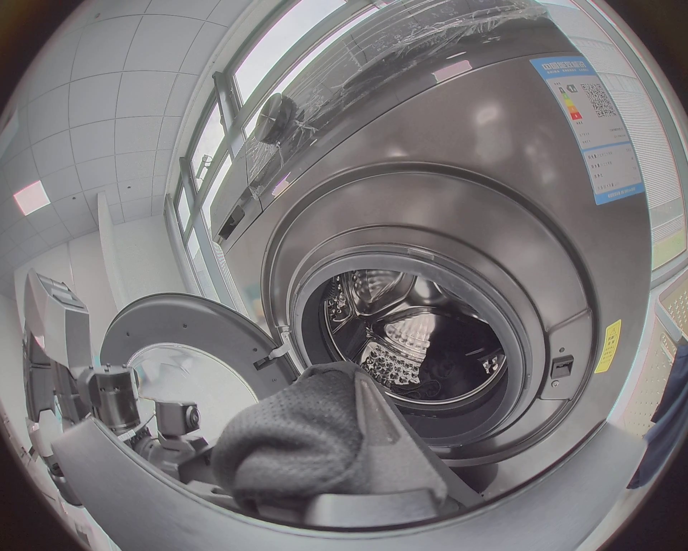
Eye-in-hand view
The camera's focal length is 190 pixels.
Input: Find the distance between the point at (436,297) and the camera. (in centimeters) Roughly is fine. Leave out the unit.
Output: 43
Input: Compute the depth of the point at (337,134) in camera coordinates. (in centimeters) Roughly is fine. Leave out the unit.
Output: 14
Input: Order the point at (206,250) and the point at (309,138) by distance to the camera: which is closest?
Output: point at (309,138)
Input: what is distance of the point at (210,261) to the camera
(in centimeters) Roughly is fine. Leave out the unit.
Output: 225
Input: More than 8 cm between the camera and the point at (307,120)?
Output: Yes.
